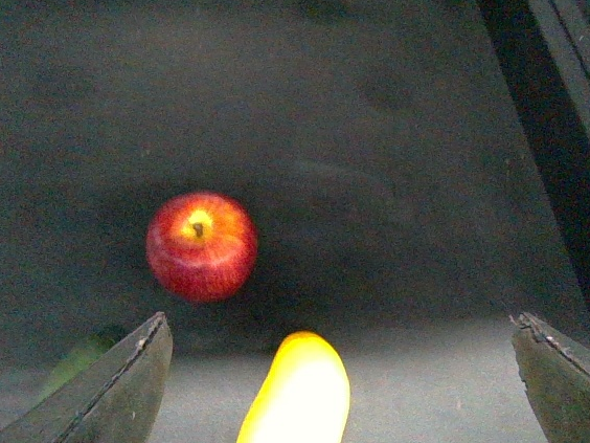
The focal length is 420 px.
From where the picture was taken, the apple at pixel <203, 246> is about 27.7 cm away.
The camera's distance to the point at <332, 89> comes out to 44.1 cm.
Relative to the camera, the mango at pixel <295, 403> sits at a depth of 25.2 cm.
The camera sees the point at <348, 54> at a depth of 46.5 cm.
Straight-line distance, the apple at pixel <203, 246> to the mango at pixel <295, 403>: 11.6 cm.
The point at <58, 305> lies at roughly 32.1 cm from the camera.
